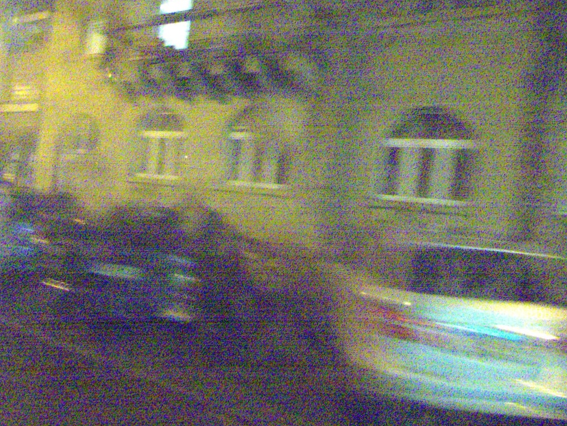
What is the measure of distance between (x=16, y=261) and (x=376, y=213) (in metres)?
6.78

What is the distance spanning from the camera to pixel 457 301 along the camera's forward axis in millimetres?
3437

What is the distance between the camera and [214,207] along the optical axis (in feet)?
40.4

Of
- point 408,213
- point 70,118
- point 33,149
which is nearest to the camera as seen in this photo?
point 408,213

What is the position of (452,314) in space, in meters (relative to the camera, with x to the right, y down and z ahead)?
(1.17, 0.68, 3.43)

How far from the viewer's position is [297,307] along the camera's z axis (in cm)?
788

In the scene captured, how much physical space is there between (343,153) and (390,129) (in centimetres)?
112

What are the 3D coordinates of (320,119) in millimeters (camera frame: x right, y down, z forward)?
(799, -1960, 10867)

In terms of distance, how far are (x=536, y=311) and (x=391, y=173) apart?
24.6ft

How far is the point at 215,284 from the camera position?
6.06 meters

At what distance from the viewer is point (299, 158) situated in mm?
11082

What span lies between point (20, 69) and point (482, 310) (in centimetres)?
2008

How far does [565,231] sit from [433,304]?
253 inches

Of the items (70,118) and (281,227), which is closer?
(281,227)

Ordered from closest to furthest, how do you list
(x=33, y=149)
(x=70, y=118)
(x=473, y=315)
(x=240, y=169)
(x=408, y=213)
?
(x=473, y=315), (x=408, y=213), (x=240, y=169), (x=70, y=118), (x=33, y=149)

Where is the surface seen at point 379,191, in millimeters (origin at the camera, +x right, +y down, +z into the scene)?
(2084, -450, 10740)

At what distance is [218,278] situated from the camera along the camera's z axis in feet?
19.6

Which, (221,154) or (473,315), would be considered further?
(221,154)

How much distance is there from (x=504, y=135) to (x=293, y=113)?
444 centimetres

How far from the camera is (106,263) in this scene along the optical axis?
506cm

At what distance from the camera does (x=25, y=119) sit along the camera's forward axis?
18495 millimetres

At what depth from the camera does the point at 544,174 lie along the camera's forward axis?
8.85m

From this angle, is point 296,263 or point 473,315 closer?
point 473,315
